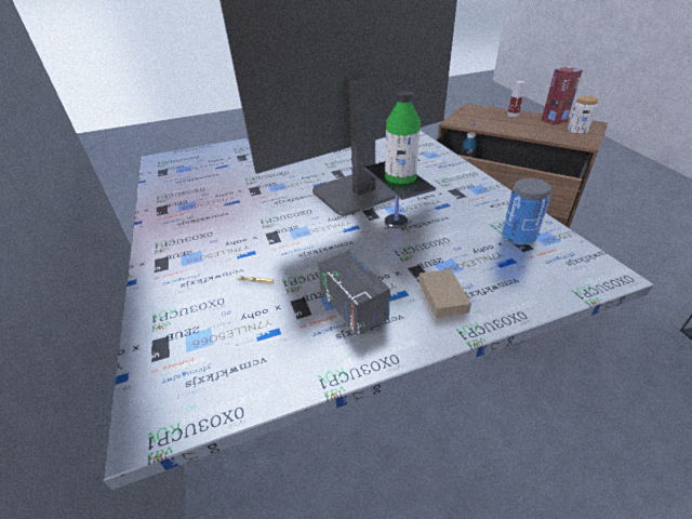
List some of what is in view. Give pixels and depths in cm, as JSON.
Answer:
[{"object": "monitor", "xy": [335, 80], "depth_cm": 83.0}, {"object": "jar", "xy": [526, 211], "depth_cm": 76.4}, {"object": "box", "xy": [354, 291], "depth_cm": 62.5}]

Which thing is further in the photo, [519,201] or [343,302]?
[519,201]

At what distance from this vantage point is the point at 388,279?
752 millimetres

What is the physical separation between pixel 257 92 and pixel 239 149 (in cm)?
56.8

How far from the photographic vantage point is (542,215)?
0.772 meters

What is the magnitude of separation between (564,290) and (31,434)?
3.051 feet

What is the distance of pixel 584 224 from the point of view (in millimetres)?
2456

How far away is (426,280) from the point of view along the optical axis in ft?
2.327

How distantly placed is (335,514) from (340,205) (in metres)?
0.996

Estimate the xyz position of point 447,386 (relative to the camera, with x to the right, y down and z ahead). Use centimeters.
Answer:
(41.5, 52.2, 159.6)

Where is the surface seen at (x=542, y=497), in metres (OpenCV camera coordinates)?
(0.637, 0.774, 1.261)

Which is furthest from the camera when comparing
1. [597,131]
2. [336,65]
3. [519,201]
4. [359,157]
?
[597,131]

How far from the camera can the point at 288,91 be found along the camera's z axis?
2.588 feet

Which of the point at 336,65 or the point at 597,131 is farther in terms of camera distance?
the point at 597,131

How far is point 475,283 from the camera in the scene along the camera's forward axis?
732mm

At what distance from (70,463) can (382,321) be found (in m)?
0.620

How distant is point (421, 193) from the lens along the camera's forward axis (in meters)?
0.780

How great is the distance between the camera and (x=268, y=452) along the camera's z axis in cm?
141.7
